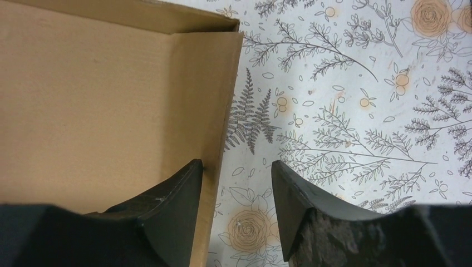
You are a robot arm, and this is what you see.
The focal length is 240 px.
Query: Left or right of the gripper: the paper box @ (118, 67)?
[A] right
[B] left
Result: B
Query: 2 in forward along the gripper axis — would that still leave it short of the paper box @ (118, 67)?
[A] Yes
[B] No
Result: A
